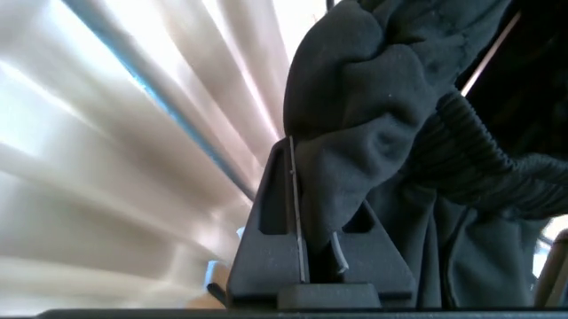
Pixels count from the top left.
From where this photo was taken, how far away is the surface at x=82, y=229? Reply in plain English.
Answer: Measured from the camera, the surface at x=82, y=229 is 0.657 meters away.
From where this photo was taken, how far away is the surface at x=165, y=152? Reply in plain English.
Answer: Measured from the camera, the surface at x=165, y=152 is 0.746 meters away.
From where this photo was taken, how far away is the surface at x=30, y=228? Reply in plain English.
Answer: Measured from the camera, the surface at x=30, y=228 is 0.557 meters away.
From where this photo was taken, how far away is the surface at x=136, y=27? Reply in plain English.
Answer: Measured from the camera, the surface at x=136, y=27 is 0.505 meters away.
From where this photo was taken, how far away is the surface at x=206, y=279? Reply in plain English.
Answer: Measured from the camera, the surface at x=206, y=279 is 1.284 meters away.
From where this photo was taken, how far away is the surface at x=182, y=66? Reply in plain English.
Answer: Measured from the camera, the surface at x=182, y=66 is 0.662 meters away.
